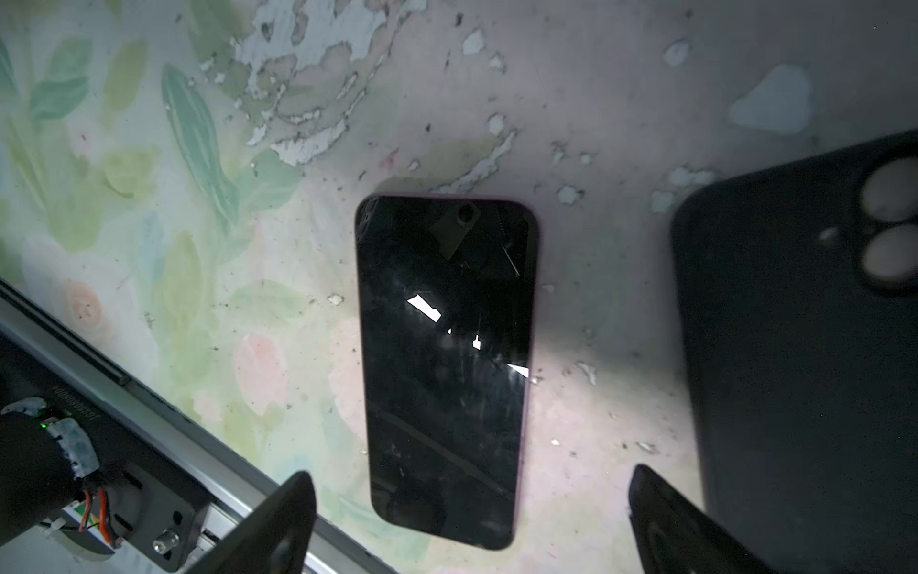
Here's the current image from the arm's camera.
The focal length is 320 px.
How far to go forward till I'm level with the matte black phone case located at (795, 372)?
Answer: Approx. 2.6 centimeters.
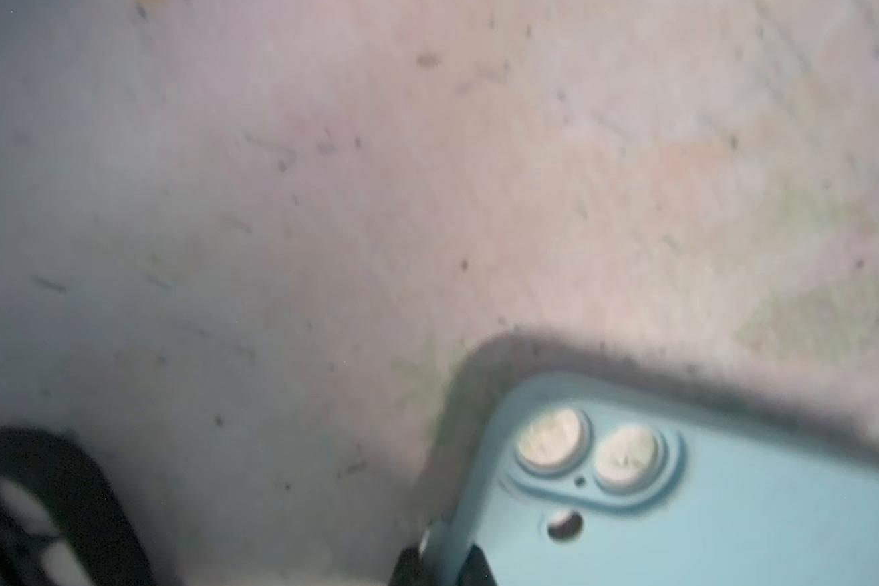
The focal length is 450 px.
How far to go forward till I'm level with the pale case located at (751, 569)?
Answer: Approx. 0.5 centimeters.
